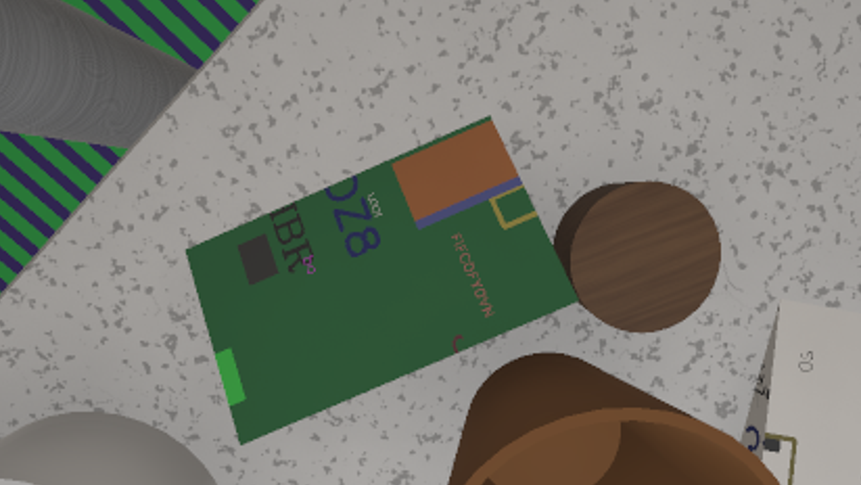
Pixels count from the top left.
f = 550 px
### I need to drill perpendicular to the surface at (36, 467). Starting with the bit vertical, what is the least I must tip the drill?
Approx. 90 degrees.

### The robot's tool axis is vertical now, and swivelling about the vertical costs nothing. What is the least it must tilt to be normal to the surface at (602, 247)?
Approx. 0 degrees.

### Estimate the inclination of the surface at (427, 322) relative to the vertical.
Approx. 66 degrees.

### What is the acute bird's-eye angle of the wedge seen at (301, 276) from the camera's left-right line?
Approx. 24 degrees.

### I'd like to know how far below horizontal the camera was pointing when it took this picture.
Approx. 85 degrees.

